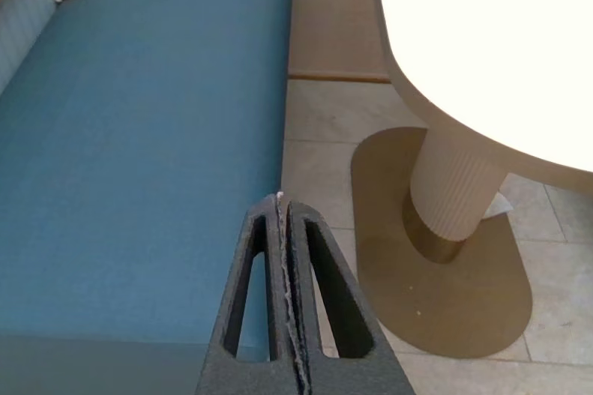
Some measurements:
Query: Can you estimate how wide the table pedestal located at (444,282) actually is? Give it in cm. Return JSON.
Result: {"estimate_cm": 39.8}
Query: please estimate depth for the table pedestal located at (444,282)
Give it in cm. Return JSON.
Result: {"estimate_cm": 111.0}
